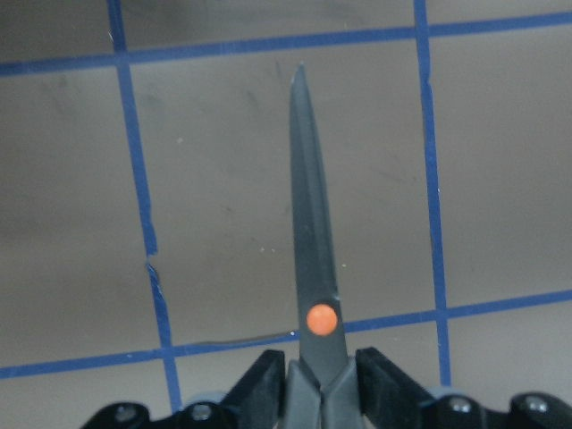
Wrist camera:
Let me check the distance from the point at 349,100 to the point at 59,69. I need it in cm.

22.7 centimetres

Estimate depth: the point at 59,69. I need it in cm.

31.7 centimetres

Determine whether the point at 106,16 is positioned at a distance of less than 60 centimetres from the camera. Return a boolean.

true

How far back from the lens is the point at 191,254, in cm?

34.3 centimetres

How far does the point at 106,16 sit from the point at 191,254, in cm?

19.4 centimetres

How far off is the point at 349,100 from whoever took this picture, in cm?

33.6 centimetres

